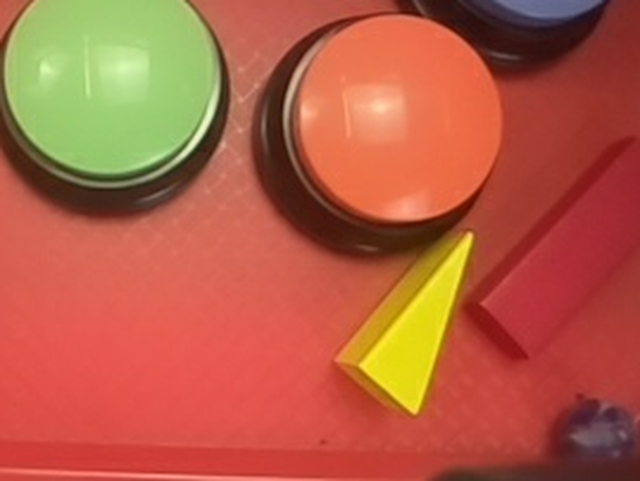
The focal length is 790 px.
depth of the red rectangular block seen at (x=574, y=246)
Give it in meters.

0.319 m

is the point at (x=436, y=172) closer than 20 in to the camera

Yes

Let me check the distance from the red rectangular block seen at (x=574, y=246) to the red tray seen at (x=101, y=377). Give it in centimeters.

18.2 cm

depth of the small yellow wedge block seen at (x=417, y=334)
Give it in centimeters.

27.9 cm

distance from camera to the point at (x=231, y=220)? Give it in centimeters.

29.9 cm

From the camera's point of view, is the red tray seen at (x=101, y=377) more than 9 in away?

Yes

